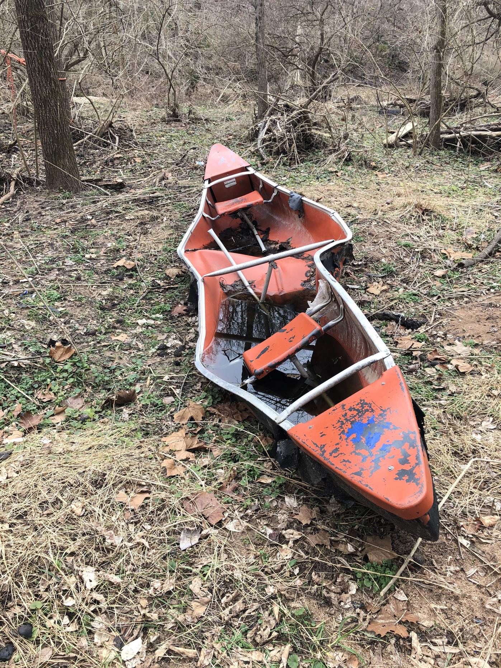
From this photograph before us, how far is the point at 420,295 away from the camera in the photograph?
4.57 m

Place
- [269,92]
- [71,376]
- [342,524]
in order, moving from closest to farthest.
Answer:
[342,524]
[71,376]
[269,92]

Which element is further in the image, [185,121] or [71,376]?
[185,121]

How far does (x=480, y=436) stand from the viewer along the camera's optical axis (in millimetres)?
2959

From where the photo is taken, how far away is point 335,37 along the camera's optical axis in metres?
12.5

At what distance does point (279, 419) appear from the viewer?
2.65 metres

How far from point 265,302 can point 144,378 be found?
4.97 ft

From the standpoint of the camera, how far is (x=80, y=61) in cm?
720

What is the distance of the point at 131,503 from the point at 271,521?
3.02 feet

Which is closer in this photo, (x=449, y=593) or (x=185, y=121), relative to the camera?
(x=449, y=593)

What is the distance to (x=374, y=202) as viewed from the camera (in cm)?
660

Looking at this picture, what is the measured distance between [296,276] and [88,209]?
12.9 ft

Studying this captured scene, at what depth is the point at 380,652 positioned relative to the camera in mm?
2031

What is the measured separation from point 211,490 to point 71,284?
10.6 ft

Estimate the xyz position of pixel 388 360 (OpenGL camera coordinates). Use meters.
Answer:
(0.86, -0.17, -2.62)

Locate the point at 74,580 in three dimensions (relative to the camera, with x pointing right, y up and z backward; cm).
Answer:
(-98, -137, -235)

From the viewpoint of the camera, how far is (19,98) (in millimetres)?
7789

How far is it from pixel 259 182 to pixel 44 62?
3658 mm

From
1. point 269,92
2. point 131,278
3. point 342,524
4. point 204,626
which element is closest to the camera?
point 204,626

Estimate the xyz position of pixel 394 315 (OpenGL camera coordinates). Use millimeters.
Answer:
(1471, 187, -4312)

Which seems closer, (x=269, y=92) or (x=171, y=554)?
(x=171, y=554)

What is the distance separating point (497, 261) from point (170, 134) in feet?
27.8

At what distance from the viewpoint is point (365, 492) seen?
209 centimetres
